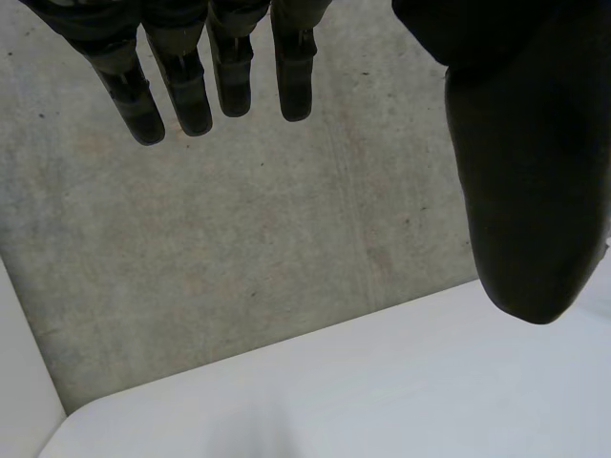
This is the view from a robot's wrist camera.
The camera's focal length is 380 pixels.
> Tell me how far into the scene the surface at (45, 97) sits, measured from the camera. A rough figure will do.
The depth is 22 in.
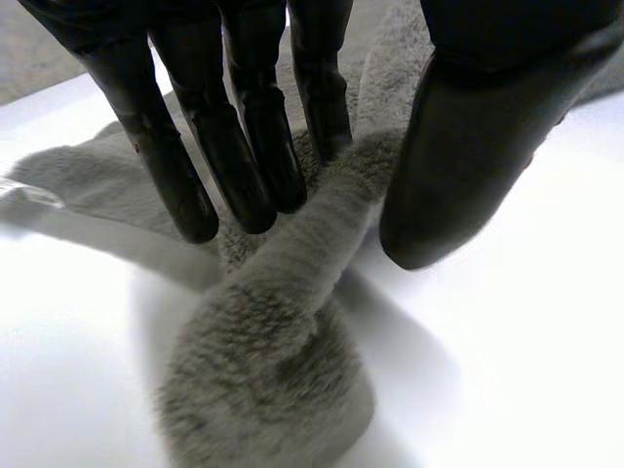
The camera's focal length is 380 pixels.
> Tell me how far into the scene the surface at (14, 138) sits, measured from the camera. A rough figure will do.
The depth is 18 in.
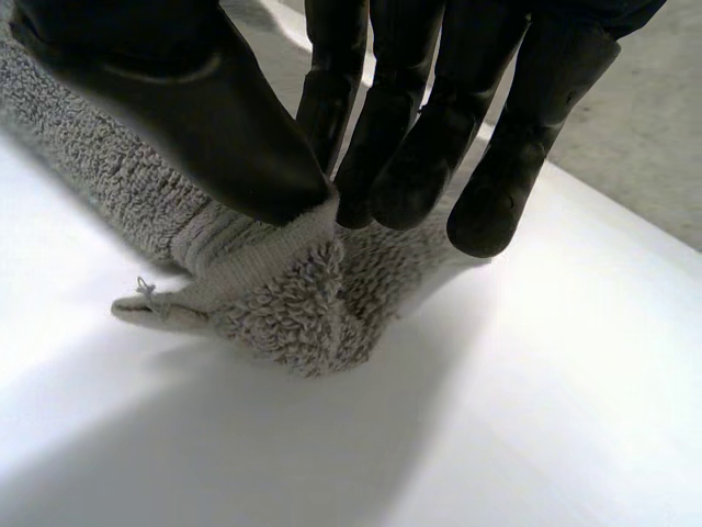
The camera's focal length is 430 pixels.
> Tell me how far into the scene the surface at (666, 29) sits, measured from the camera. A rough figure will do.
The depth is 20 in.
